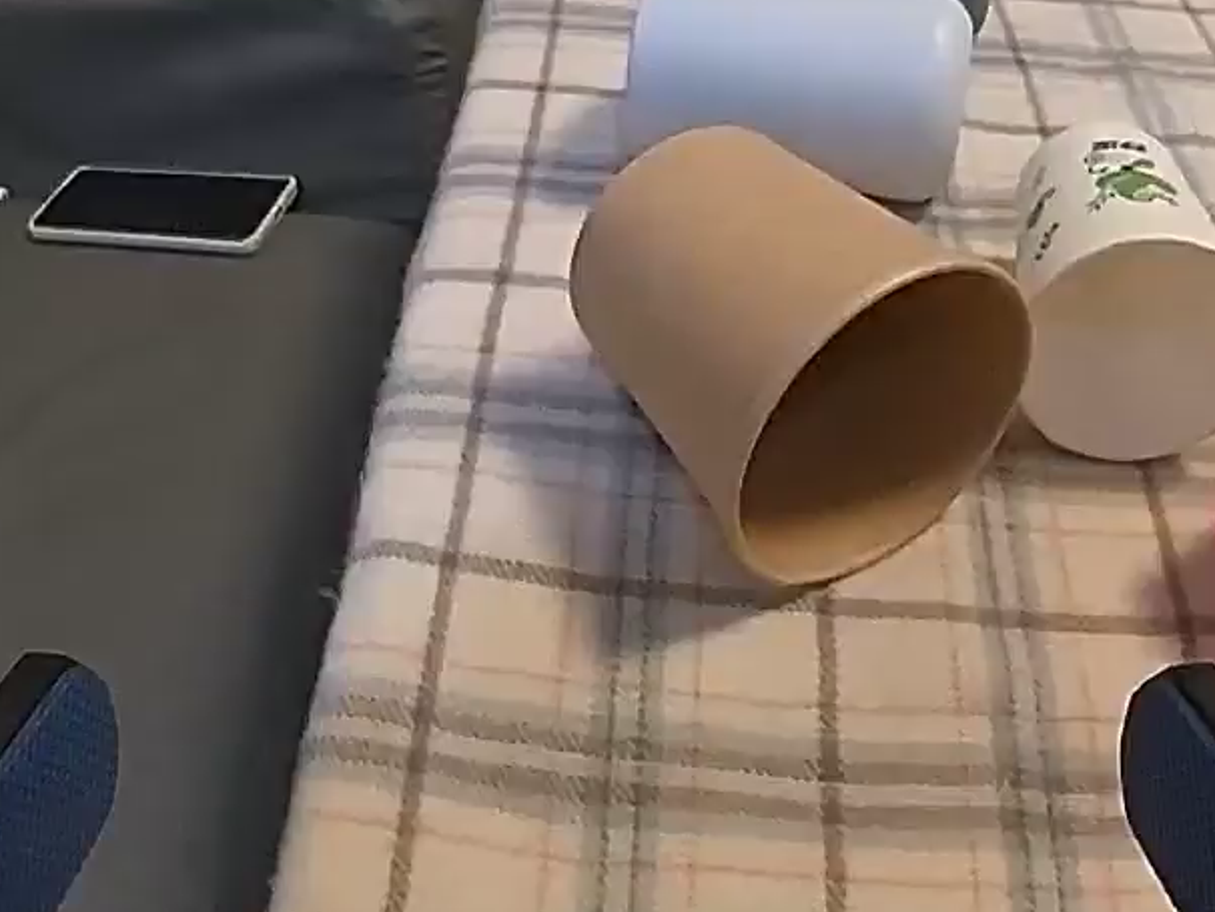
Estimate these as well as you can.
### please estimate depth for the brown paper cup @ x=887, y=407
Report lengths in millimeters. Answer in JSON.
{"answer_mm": 318}

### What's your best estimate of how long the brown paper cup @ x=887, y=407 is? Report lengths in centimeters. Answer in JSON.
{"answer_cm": 11.5}

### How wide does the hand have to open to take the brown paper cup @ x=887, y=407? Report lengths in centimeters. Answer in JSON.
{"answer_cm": 7.4}

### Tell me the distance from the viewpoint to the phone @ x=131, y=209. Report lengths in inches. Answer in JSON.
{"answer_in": 28.1}

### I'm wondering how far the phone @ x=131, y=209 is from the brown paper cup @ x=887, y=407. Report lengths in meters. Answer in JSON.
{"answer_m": 0.546}

